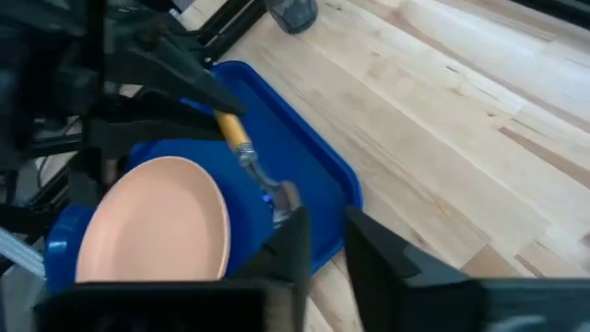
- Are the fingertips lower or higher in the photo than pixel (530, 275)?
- higher
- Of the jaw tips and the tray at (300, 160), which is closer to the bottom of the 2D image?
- the jaw tips
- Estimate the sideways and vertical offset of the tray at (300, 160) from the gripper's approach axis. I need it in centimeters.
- 1.3 centimeters to the left, 7.2 centimeters down
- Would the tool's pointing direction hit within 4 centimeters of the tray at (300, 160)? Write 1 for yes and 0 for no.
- 0
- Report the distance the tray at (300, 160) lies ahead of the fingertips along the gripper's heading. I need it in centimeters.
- 27.1 centimeters
